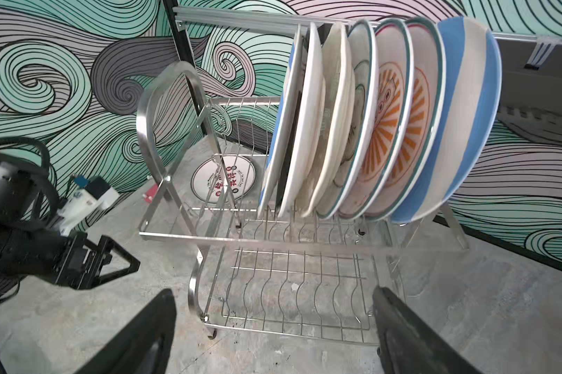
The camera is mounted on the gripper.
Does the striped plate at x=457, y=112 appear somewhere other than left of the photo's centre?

Yes.

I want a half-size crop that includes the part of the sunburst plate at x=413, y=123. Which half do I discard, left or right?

Left.

